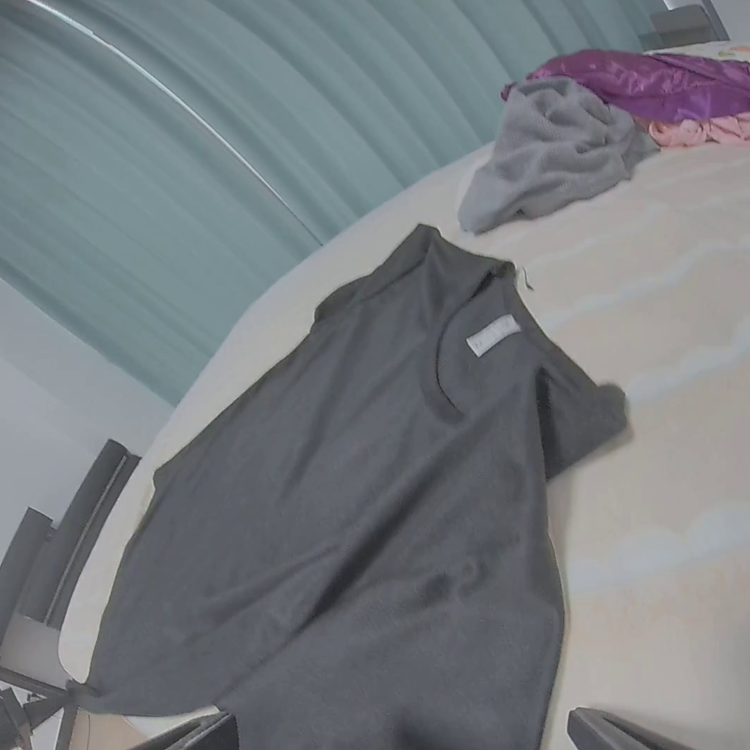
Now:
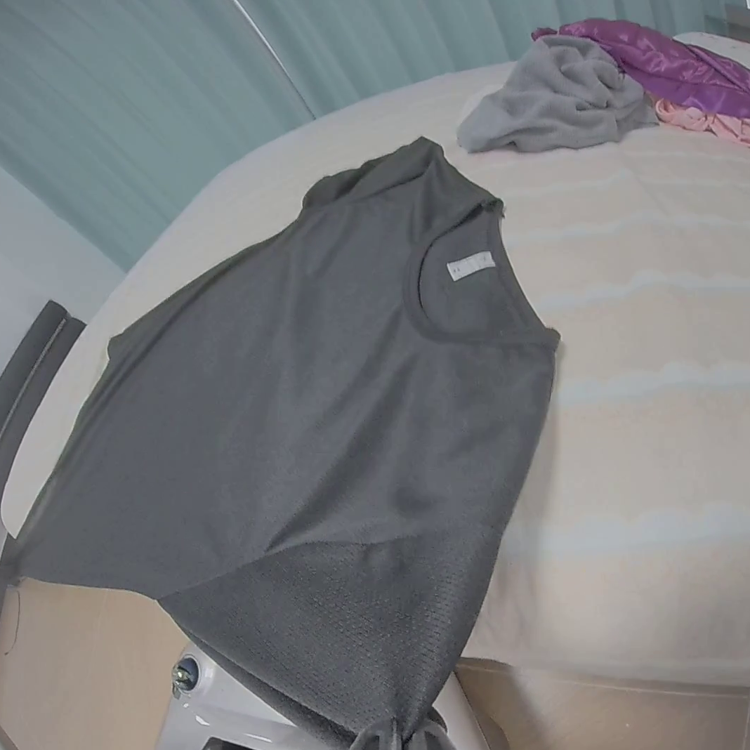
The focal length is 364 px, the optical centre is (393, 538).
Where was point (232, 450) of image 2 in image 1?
[247, 635]
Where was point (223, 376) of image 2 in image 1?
[237, 532]
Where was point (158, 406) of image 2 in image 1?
[178, 565]
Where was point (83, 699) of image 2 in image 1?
out of view
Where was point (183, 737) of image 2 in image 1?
out of view
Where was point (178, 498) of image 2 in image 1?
[194, 687]
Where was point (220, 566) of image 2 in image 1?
out of view
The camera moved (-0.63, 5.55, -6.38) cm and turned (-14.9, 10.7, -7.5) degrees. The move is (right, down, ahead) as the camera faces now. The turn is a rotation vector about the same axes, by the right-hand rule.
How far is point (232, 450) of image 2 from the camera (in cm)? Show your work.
In image 1: (247, 635)
Lens distortion: too large to triangulate
Depth ≈ 24.8 cm
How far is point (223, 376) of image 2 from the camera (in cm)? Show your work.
In image 1: (237, 532)
Lens distortion: too large to triangulate
Depth ≈ 28.5 cm
